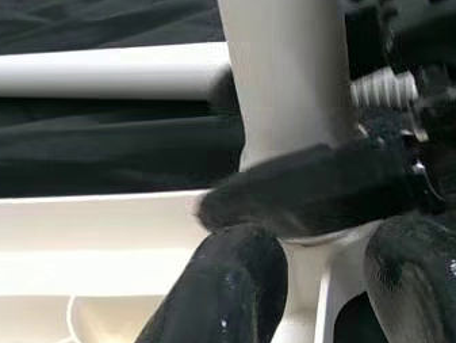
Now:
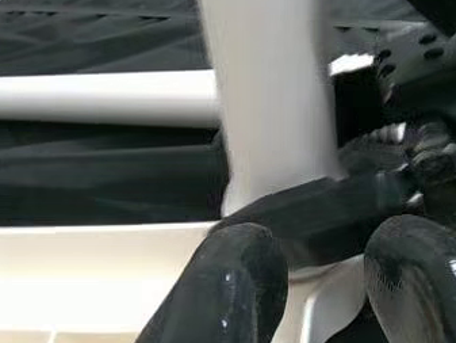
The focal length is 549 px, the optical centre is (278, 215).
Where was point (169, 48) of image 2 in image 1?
[180, 23]
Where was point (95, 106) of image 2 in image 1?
[107, 80]
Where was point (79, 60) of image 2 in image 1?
[89, 37]
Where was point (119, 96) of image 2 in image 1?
[131, 70]
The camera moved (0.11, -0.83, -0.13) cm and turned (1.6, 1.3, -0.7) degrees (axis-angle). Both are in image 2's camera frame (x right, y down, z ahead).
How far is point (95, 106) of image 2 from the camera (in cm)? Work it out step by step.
Match in image 1: (107, 80)
Lens distortion: small
With the camera's turn undone = (107, 80) rotated by (-1.6, -1.3, 0.7) degrees = (96, 93)
Disparity in y = 93 - 106 = -13 px
Pixels from centre = 93 - 215 = -122 px
Depth = (focal length × move down - pixels from centre × move ahead) / disparity = (549 × (-0.83) - (-122) × (-0.13)) / (-13) = (-455.67 - 15.86) / (-13) = -471.53 / (-13) = 36.3 cm
